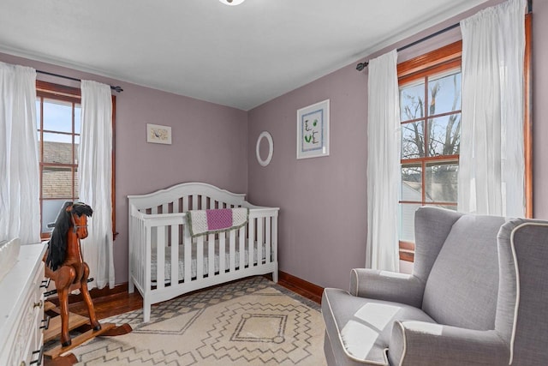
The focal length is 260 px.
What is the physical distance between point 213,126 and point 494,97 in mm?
2912

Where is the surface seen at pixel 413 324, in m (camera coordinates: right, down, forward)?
(0.52, 0.52, 0.97)

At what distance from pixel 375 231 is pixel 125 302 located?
2457 millimetres

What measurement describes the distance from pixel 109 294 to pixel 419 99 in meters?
3.45

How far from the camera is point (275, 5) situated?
5.44 feet

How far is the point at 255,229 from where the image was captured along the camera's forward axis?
11.1 ft

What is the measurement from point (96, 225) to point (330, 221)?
229cm

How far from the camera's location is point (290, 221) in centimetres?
310

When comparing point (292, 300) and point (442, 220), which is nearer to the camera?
point (442, 220)

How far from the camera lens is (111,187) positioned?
2711mm

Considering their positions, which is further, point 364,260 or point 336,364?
point 364,260

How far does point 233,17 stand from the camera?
1.77 metres

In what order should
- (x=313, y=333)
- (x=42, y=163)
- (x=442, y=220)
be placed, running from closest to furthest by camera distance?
(x=442, y=220) → (x=313, y=333) → (x=42, y=163)

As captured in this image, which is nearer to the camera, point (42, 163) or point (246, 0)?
point (246, 0)

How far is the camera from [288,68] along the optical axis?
8.36ft

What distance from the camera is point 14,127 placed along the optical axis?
2188mm

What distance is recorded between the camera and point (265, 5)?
1657mm

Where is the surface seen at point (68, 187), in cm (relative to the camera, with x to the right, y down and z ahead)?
(-203, 4, 258)

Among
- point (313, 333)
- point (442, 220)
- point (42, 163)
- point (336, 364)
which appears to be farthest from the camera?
point (42, 163)

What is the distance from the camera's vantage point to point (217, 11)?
1.71m

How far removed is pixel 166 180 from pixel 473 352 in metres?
3.03

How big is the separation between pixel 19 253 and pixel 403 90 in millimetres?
2666

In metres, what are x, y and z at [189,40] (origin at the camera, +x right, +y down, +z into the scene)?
(-0.66, -1.12, 2.05)
